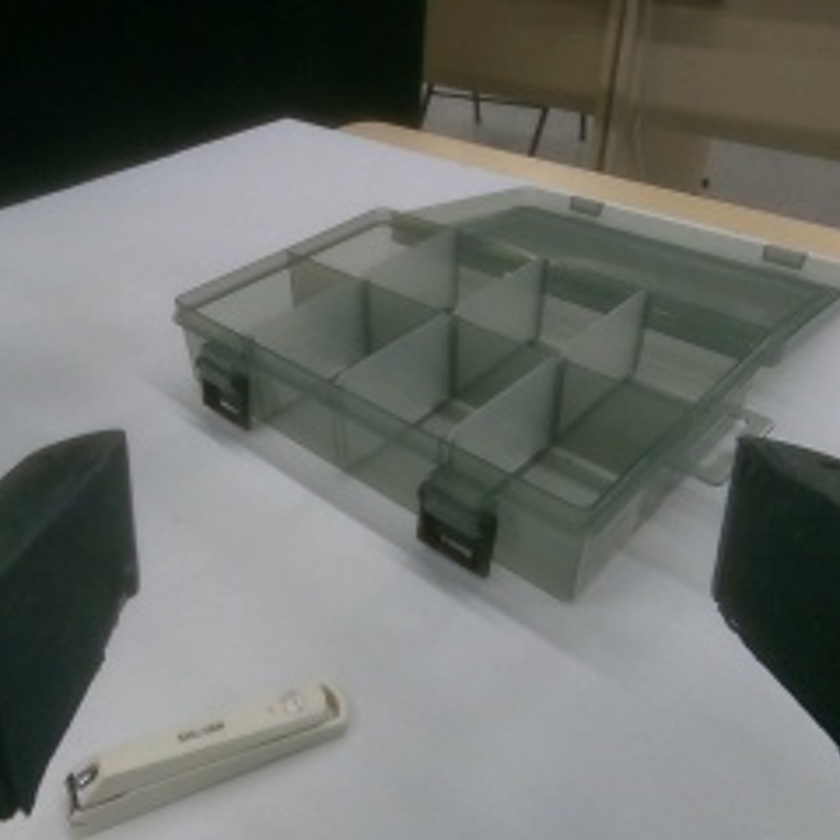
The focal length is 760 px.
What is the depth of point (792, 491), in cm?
8.3
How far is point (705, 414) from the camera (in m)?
0.24
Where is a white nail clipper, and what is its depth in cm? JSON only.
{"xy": [159, 768], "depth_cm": 18.4}
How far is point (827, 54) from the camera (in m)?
1.31
